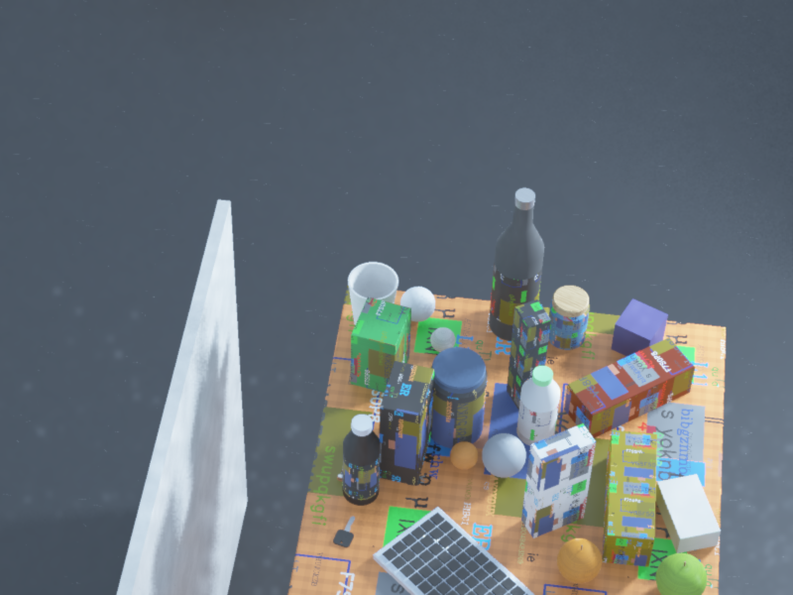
> Check which of the ball at 504,455 and the spot at pixel 367,46 is farther from the camera.
the spot at pixel 367,46
> Identify whichever of the spot at pixel 620,41 and the key at 344,535 lies farther from the camera.
the spot at pixel 620,41
> Report the depth value at the spot at pixel 509,446.
3.06 metres
